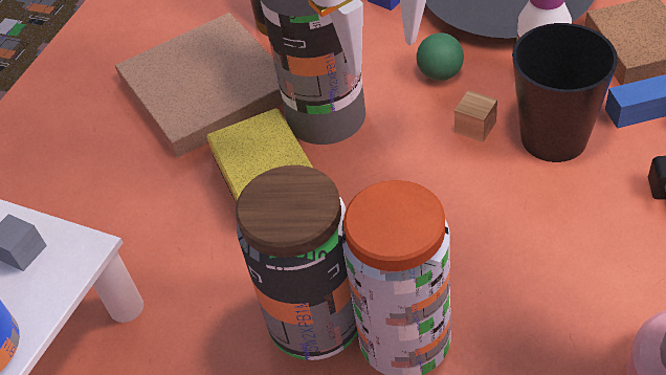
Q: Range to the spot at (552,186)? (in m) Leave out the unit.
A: 0.721
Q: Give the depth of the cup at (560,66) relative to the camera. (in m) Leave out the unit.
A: 0.735
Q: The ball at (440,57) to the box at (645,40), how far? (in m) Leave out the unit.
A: 0.198
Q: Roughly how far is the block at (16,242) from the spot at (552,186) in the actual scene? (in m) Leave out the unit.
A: 0.430
